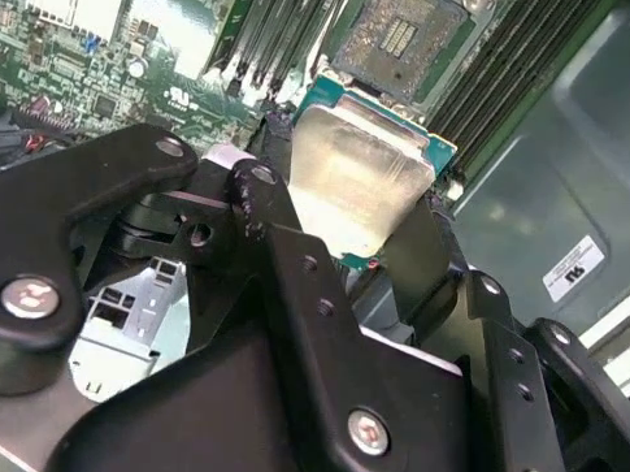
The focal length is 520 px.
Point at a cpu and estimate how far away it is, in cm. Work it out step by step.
Position in the image: (357, 174)
Endpoints: (291, 142), (410, 209)
Apparent size = √((410 - 291)² + (209 - 142)²) = 137 px
Real size ≈ 4.0 cm
Distance from the camera = focal length · real size / apparent size = 520 · 4.0 / 137 = 15.2 cm
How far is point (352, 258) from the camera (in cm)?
16.3
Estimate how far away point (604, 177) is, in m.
0.230
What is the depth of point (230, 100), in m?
0.300
